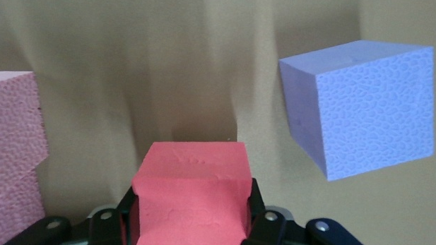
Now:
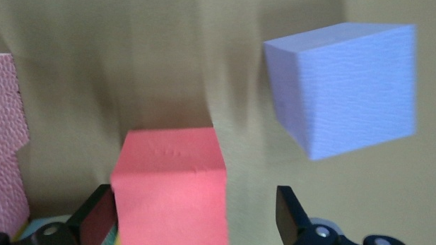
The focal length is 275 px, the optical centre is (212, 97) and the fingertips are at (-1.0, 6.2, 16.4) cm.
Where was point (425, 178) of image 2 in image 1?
out of view
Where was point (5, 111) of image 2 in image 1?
[27, 127]
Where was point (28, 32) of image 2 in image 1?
[50, 51]
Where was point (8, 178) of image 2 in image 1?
[27, 192]
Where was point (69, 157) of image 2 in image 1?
[86, 171]
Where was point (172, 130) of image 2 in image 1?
[198, 142]
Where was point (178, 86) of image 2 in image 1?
[195, 102]
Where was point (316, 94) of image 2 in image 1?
[334, 115]
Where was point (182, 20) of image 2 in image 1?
[199, 39]
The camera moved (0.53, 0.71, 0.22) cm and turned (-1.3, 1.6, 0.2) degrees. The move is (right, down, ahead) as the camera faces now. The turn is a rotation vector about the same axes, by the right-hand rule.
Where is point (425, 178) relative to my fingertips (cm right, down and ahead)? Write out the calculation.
Same point in image 1: out of view, so can't triangulate
Estimated depth: about 23.2 cm
Right of the camera = (x - centre x) * depth / focal length = (425 - 212) * 23.2 / 275 = 18.0 cm
Down from the camera = (y - centre y) * depth / focal length = (178 - 97) * 23.2 / 275 = 6.8 cm
Offset = (right, down, depth) - fingertips = (18.0, 6.8, 23.2) - (-1.0, 6.2, 16.4) = (19.0, 0.6, 6.8) cm
Between the fingers? no
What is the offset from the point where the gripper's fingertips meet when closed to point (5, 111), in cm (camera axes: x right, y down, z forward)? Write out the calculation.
Same point in image 1: (27, 127)
Lens distortion: small
Corrected for the turn = (27, 127) rotated by (1.3, -1.6, -0.2) degrees = (16, 122)
Parallax in x = 16 - 5 = 11 px
Pixels from centre = 16 - 212 = -196 px
Depth = (focal length * move right - pixels from centre * move ahead) / parallax = (275 * 0.53 - (-196) * 0.22) / 11 = (145.75 - (-43.12)) / 11 = 188.87 / 11 = 17.2 cm
Right of the camera: about -13.2 cm
Down from the camera: about 0.9 cm
Offset = (right, down, depth) - fingertips = (-13.2, 0.9, 17.2) - (-1.0, 6.2, 16.4) = (-12.2, -5.3, 0.8) cm
Between the fingers? no
